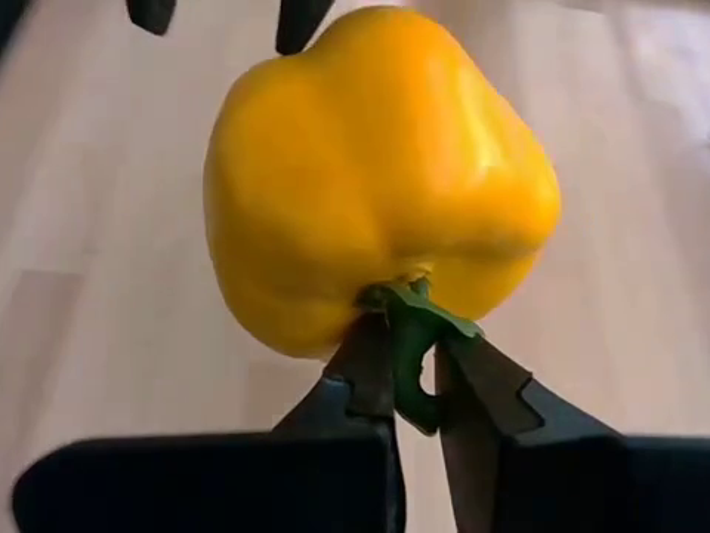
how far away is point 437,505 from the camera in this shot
roughly 9.6in

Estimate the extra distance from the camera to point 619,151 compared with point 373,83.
roughly 11.4in

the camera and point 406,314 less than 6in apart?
yes

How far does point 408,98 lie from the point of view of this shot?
roughly 3.5in

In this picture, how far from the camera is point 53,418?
roughly 9.3in

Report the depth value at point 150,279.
roughly 10.9in

